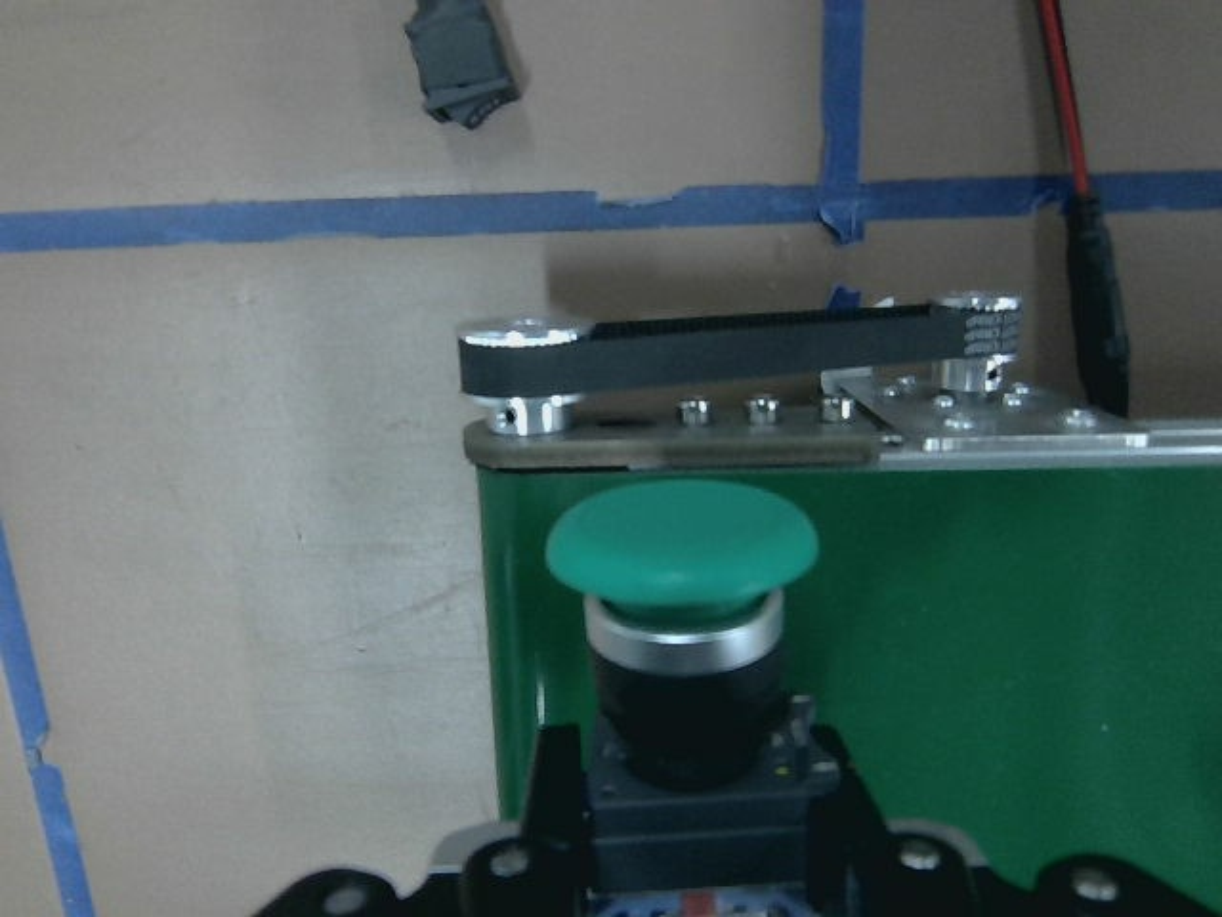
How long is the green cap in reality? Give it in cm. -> I make the green cap about 4.2 centimeters.
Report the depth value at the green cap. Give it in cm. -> The camera is 13.2 centimeters from the green cap.
